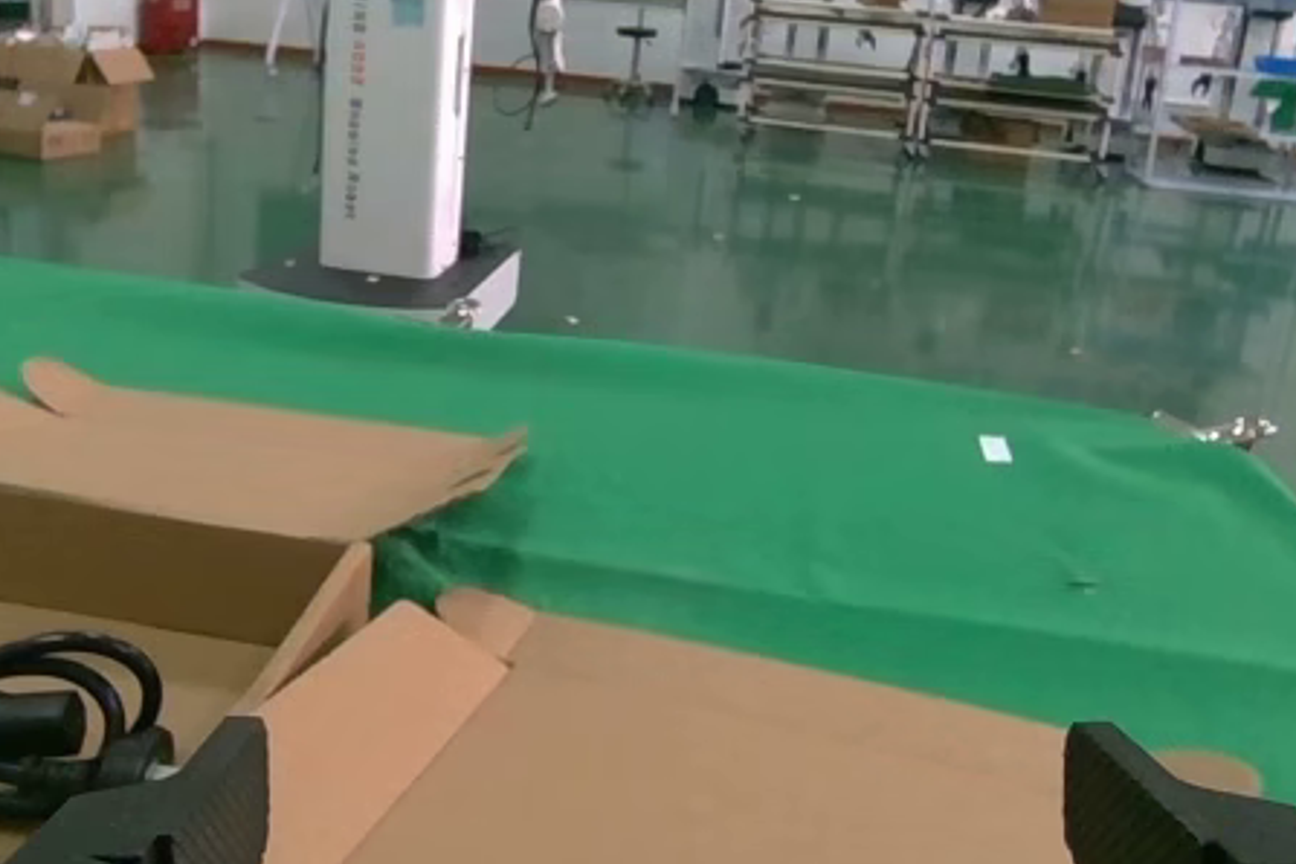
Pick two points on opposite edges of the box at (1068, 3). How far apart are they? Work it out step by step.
Physical size: about 34.1 cm
Edges: (1042, 0), (1114, 9)
Apparent size = sqrt((1114 - 1042)^2 + (9 - 0)^2) = 73 px
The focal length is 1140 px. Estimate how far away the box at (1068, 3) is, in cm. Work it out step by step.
Depth = focal length * physical size / apparent size = 1140 * 34.1 / 73 = 532.5 cm
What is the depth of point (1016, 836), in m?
0.371
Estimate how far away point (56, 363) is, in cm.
70.1
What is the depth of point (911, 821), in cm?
37.4
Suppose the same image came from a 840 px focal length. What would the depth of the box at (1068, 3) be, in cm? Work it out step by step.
Depth = focal length * physical size / apparent size = 840 * 34.1 / 73 = 392.4 cm
